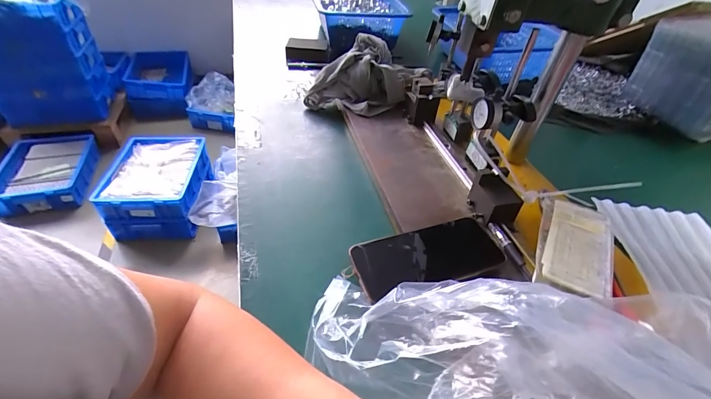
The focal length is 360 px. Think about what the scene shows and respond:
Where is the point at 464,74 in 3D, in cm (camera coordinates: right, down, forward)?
(13.2, -15.1, 42.9)

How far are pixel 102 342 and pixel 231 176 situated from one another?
53.21 inches

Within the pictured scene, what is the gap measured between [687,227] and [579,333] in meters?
0.32

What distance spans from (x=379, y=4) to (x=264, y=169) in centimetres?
59.0

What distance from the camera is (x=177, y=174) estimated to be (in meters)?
1.43

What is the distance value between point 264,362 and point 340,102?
50.9 centimetres

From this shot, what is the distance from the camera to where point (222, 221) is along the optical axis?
4.330 ft

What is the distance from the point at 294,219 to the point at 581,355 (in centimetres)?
35.1

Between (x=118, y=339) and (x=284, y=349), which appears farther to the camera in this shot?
(x=284, y=349)

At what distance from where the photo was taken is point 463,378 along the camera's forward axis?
0.943ft

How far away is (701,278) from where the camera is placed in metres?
0.42

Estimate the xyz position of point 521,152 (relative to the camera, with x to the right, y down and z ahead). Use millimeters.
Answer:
(246, -69, 528)

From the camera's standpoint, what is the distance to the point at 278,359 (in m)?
0.26

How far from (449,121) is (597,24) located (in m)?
0.23

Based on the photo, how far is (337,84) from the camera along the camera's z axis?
65.3 centimetres

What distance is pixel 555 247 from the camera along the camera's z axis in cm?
38.0

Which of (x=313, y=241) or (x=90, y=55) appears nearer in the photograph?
(x=313, y=241)

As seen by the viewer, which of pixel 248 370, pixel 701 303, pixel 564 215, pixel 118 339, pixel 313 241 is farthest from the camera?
pixel 313 241

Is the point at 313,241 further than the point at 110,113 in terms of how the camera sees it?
No

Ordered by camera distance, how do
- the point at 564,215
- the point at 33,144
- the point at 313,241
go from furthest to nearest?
the point at 33,144, the point at 313,241, the point at 564,215

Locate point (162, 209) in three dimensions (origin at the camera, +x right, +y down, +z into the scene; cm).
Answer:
(-70.9, 3.6, 130.5)

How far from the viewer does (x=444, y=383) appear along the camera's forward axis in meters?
0.30

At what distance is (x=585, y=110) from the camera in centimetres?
70.1
